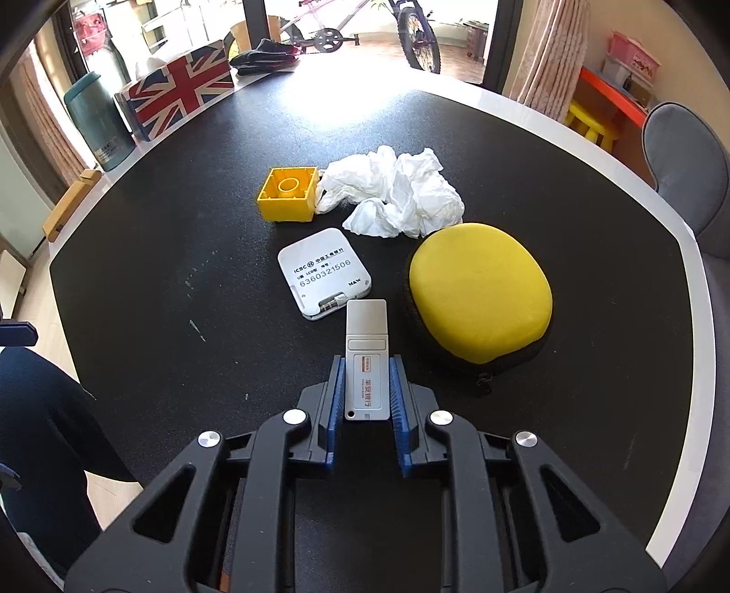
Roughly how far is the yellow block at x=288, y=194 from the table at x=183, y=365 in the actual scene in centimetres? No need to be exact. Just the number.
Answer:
12
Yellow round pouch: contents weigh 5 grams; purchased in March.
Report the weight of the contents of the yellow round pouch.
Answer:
5 grams
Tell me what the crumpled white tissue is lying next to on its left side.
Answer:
It is next to a yellow toy block.
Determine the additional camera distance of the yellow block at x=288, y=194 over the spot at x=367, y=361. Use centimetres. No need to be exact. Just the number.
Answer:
4
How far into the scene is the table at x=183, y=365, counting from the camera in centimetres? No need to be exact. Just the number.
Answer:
13
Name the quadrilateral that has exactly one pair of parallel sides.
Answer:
A trapezoid (trapezium)
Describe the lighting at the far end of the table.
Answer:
Bright light from outside makes a strong glare on the far end of the tabletop.
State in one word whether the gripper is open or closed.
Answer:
Closed
